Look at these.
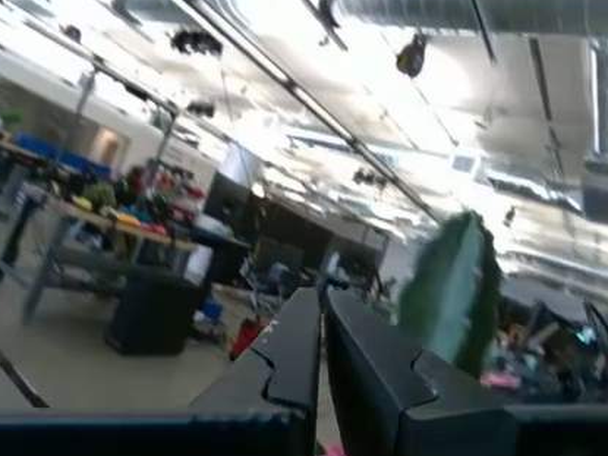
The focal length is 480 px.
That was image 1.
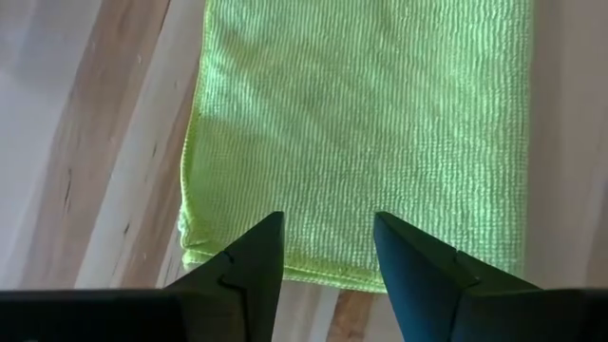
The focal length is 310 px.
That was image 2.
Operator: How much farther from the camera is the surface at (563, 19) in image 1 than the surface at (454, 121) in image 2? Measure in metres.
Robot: 1.65
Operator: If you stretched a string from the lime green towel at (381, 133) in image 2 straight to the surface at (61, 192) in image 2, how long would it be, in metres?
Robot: 0.17
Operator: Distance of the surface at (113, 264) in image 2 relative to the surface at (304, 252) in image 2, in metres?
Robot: 0.10
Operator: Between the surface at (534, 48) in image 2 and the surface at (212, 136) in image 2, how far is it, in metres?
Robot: 0.16
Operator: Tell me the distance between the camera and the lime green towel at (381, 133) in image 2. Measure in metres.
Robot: 0.14
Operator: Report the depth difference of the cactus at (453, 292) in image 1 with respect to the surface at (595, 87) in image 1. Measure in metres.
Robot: -1.94
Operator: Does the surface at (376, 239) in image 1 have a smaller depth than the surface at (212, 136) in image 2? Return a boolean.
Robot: false
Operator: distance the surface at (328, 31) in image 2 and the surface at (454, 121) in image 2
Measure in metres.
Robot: 0.07
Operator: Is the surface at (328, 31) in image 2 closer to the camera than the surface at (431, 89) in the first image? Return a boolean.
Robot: true
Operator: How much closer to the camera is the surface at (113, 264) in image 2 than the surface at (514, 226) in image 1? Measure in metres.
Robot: 4.00
